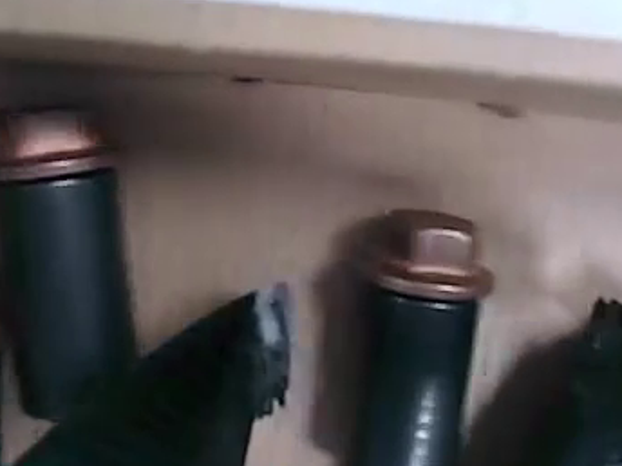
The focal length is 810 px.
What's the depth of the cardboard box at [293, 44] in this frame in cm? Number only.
7.7
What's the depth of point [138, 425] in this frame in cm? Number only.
9.9
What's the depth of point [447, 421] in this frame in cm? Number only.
12.9
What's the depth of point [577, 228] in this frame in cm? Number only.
13.8
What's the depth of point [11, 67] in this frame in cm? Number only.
13.1
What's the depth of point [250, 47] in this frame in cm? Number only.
7.8
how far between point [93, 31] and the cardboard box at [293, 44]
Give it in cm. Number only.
1.9
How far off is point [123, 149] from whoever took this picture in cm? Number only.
13.4
